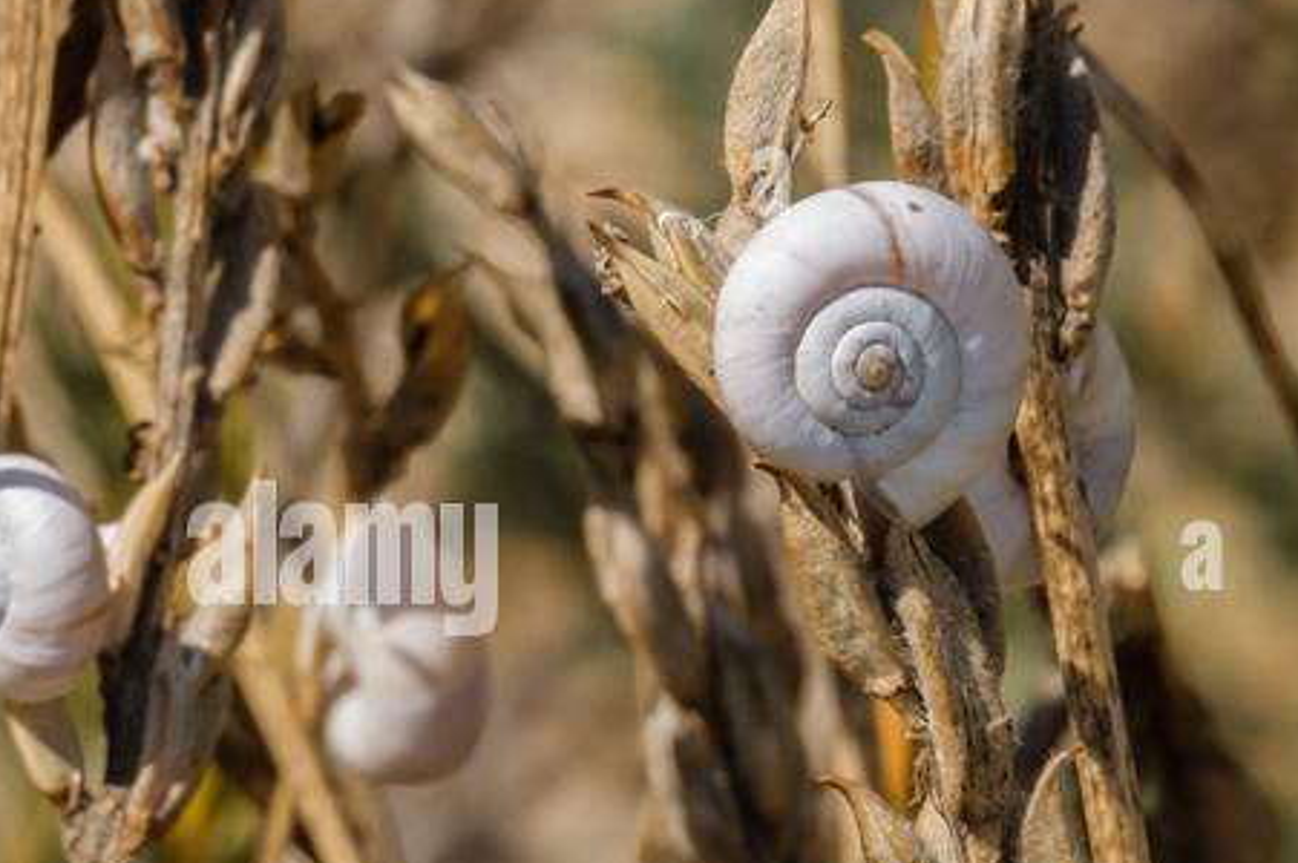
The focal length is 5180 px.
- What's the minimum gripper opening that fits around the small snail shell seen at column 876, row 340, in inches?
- 0.6 inches
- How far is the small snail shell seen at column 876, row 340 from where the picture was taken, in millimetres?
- 227 millimetres
